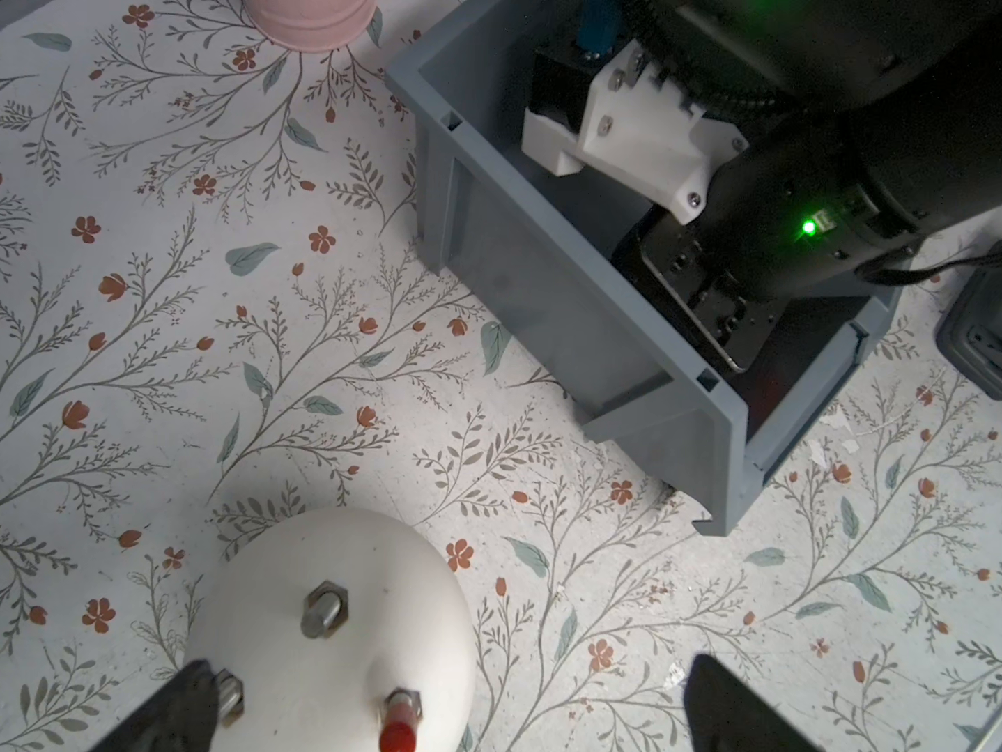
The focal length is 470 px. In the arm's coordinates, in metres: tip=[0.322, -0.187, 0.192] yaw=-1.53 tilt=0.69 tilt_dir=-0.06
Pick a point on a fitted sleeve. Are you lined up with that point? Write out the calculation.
Fitted sleeve: at (398, 745)
Going straight down, the gripper lands at: (427, 616)
Error right in the image: about -0.010 m
Error up in the image: about -0.027 m
Image right, in the arm's axes = (cos(yaw), sin(yaw)) = (cos(-1.53), sin(-1.53)) = (0.041, -0.999)
Image up, in the arm's axes = (-sin(yaw), cos(yaw)) = (0.999, 0.041)
Move = error right * image right + error up * image up = -0.010 * (0.041, -0.999) + (-0.027) * (0.999, 0.041) = (-0.027, 0.009) m
New position = tip + move = (0.322, -0.187) + (-0.027, 0.009) = (0.295, -0.178) m
Length of the move = sqrt((-0.027)^2 + 0.009^2) = 0.028 m
Lined up (within 0.02 m)? 0.028 >= 0.02, so no
